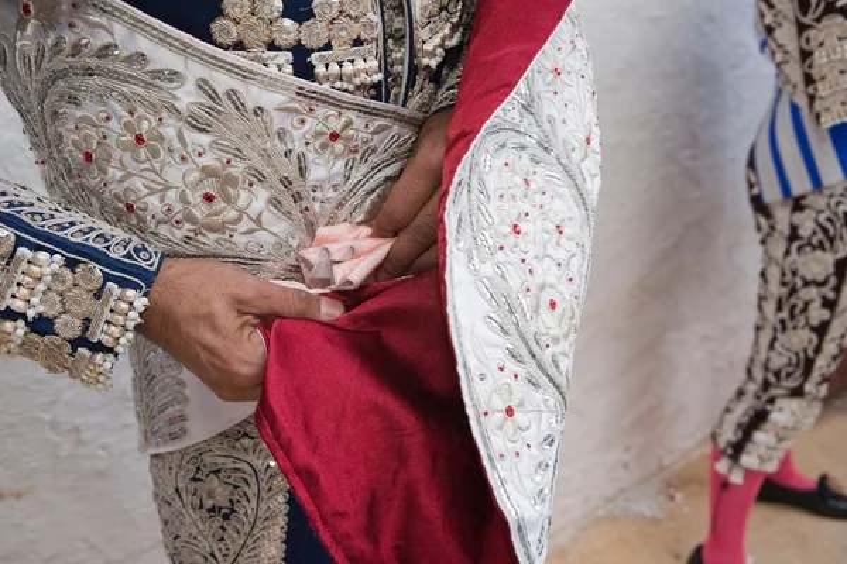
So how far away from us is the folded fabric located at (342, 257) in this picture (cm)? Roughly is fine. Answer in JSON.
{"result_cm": 90}
